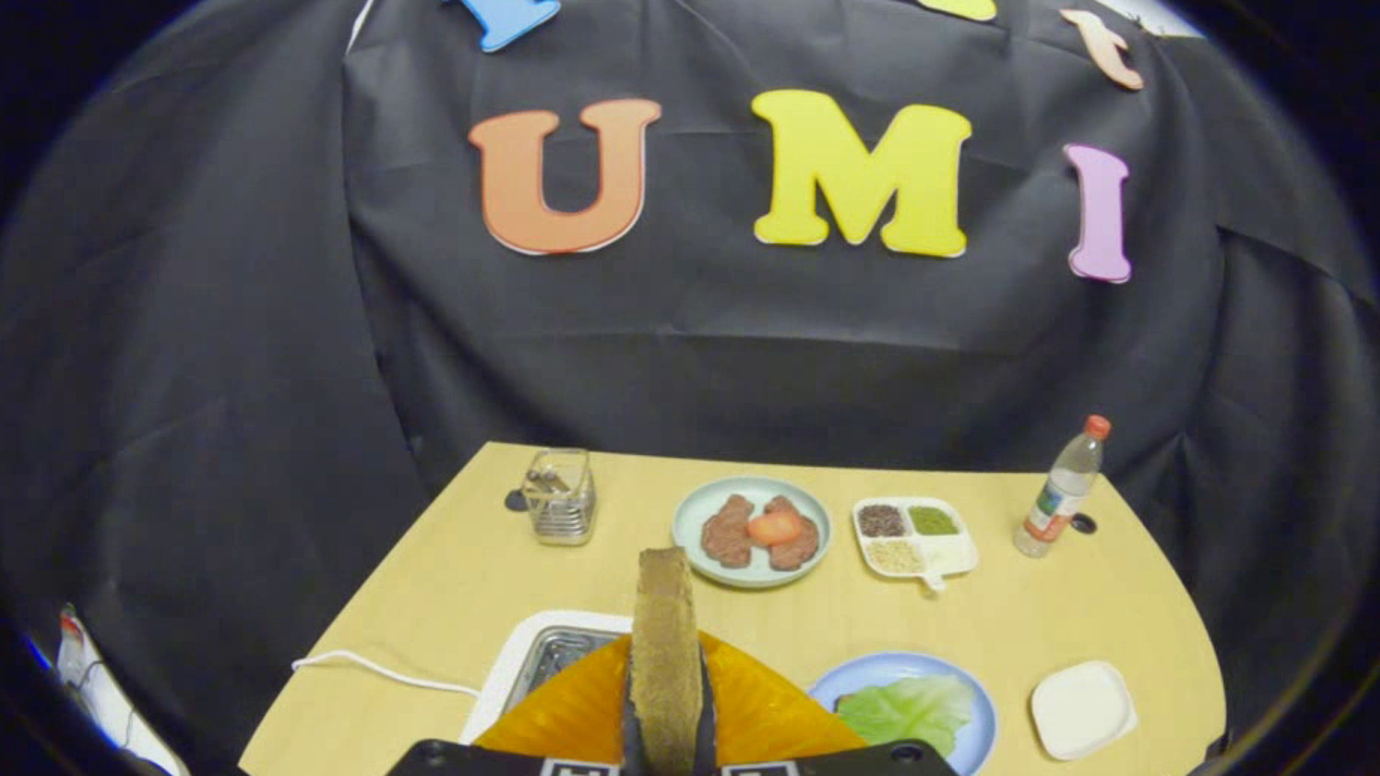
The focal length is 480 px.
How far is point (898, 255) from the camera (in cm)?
67.7
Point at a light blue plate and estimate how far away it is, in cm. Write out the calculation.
Location: (755, 487)
Edge pixels: (672, 532), (831, 532)
Size in the image = 831 - 672 = 159 px
Actual size ≈ 20.2 cm
Depth = focal length · actual size / size in the image = 480 · 20.2 / 159 = 61.0 cm
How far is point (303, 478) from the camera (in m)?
0.626
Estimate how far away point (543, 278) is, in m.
0.747
